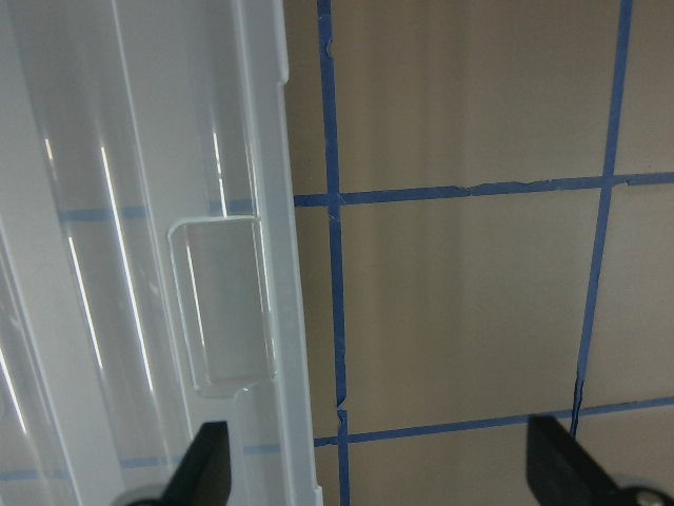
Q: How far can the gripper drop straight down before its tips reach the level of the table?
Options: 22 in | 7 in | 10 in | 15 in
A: 10 in
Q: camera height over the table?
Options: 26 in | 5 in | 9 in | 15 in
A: 15 in
